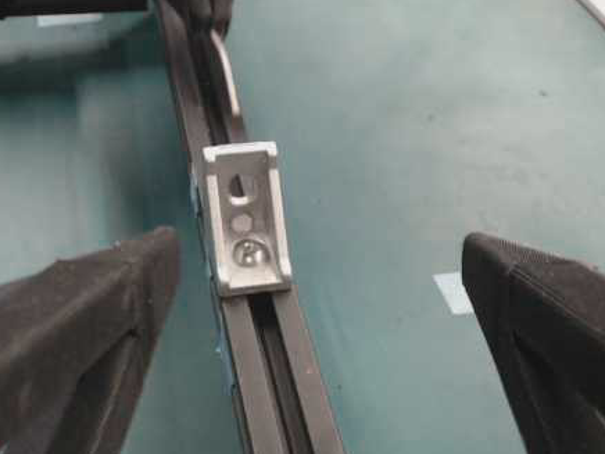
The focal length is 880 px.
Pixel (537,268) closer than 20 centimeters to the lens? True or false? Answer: True.
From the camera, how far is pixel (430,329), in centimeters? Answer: About 26.5 centimeters.
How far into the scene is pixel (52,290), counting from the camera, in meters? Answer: About 0.119 meters.
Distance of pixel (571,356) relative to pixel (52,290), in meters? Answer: About 0.071 meters.
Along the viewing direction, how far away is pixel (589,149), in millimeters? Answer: About 339 millimeters.
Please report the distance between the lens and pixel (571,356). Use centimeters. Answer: About 12.2 centimeters.
